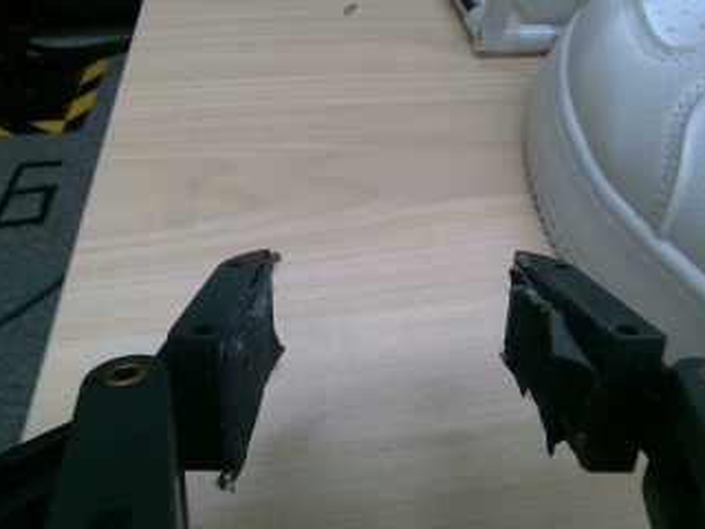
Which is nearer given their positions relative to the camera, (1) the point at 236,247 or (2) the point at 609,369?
(2) the point at 609,369

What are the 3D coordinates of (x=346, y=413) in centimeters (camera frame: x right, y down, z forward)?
(-0.1, 3.8, 12.1)

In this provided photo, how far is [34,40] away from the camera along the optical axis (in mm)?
1376

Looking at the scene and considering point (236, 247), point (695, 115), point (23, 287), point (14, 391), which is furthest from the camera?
point (23, 287)

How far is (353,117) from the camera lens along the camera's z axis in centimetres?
19.9

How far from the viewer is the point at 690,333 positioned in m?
0.112

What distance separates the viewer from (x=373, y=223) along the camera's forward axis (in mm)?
162

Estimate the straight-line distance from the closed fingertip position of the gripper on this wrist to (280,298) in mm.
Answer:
42

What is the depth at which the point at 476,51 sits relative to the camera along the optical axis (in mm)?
235

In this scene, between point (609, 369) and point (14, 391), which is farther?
point (14, 391)

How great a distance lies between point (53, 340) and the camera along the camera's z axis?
0.433 feet

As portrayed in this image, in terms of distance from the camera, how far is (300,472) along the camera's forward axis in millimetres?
112

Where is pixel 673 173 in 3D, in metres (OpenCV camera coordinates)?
(0.078, -0.022, 0.116)

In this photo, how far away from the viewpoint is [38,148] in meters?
1.109

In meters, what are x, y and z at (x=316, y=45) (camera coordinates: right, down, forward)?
(-0.018, -0.108, 0.236)

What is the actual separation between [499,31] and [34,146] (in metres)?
1.222

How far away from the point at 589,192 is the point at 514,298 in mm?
66

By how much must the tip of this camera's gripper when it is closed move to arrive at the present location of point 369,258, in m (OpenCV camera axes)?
(-0.004, -0.009, 0.039)

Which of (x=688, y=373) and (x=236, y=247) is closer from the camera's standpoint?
(x=688, y=373)

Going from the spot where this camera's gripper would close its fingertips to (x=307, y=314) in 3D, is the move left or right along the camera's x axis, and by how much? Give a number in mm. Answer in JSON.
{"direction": "left", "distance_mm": 23}

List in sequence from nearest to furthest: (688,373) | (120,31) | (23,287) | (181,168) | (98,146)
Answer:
1. (688,373)
2. (181,168)
3. (23,287)
4. (98,146)
5. (120,31)

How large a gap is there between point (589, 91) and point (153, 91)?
17.3 cm

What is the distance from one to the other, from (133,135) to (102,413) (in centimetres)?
15.8

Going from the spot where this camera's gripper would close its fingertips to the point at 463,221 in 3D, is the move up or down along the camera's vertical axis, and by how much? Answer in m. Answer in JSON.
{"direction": "up", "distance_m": 0.022}

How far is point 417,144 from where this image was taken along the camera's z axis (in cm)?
18.9

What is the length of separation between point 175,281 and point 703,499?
0.133 metres

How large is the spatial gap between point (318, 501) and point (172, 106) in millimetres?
166
